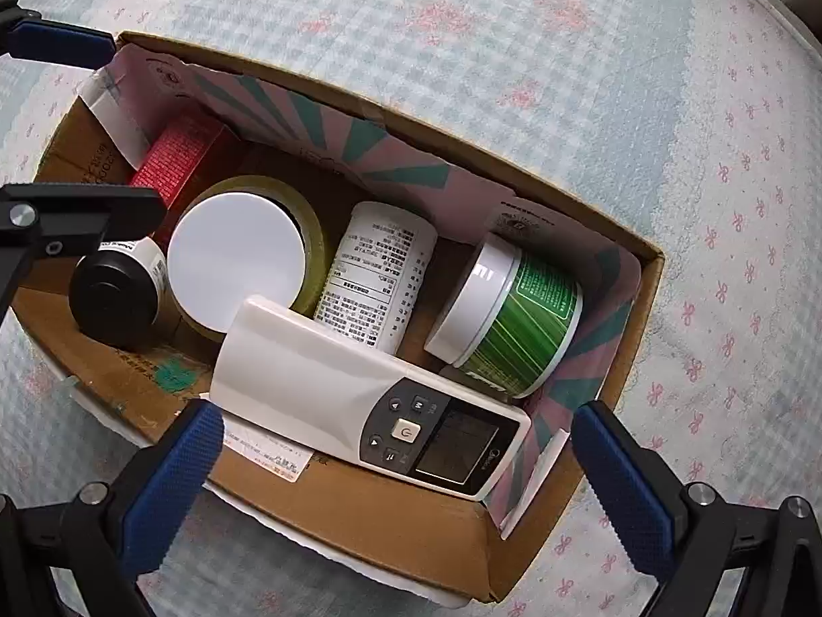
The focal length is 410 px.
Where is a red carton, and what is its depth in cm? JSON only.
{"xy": [179, 156], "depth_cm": 21.9}
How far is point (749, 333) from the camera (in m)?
0.230
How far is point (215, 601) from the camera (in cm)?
22.4
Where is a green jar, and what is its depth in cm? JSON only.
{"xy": [515, 318], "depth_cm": 17.5}
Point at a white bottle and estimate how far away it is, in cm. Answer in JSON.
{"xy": [374, 277], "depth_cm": 20.3}
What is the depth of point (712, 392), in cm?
23.0
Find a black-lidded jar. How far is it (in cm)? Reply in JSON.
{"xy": [115, 291], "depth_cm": 17.5}
